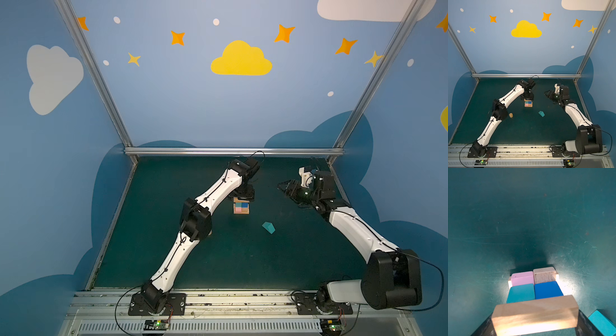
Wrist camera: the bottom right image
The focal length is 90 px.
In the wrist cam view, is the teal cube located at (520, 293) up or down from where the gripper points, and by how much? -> 0.7 cm up
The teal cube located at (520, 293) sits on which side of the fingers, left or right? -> left
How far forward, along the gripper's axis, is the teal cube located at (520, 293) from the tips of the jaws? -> 2.0 cm
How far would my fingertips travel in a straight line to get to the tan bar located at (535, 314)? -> 1.9 cm
